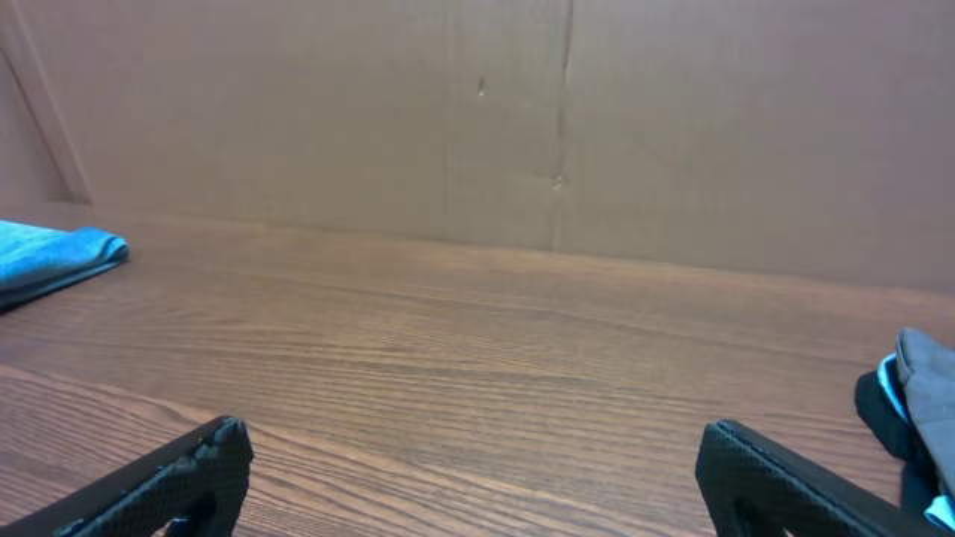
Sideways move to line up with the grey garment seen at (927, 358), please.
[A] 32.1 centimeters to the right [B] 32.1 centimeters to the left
A
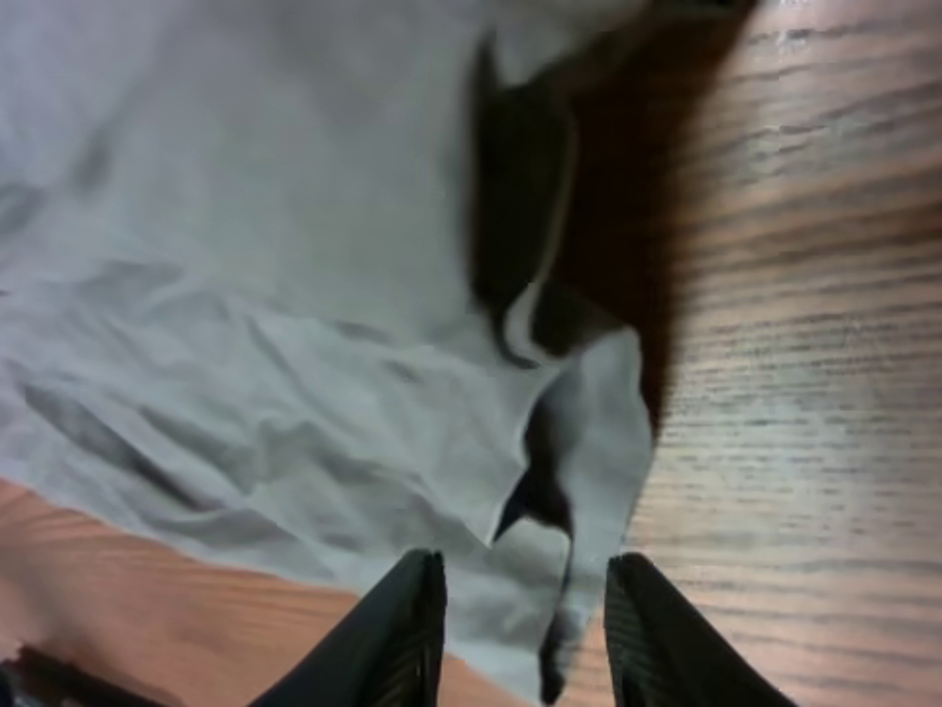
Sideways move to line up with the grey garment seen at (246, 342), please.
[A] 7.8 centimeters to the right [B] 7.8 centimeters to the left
B
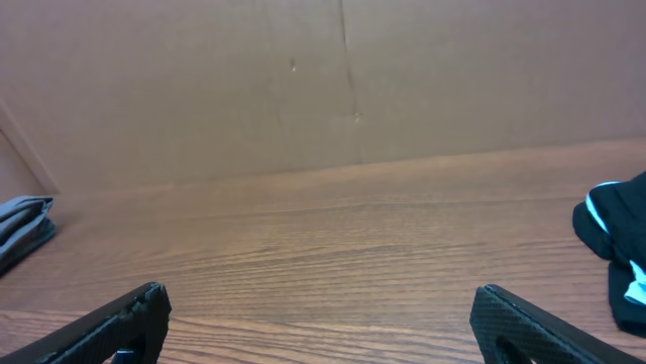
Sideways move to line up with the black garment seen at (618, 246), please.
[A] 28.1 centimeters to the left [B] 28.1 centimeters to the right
B
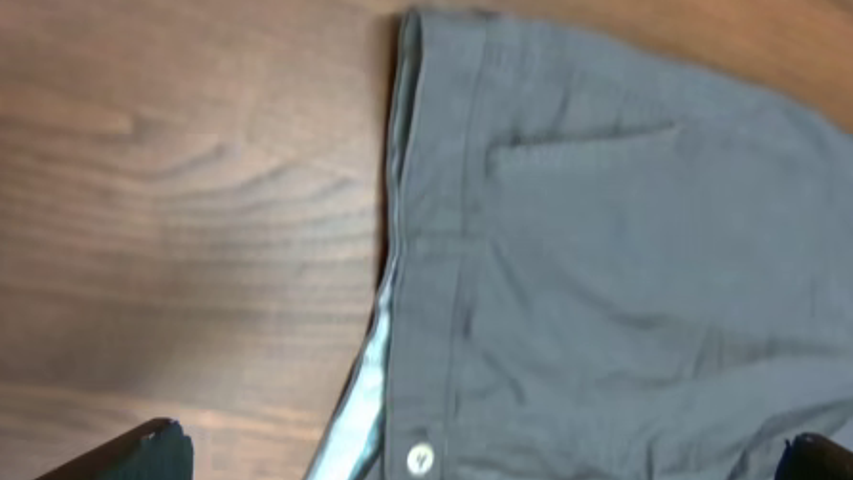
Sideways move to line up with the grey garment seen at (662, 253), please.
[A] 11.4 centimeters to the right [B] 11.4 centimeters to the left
A
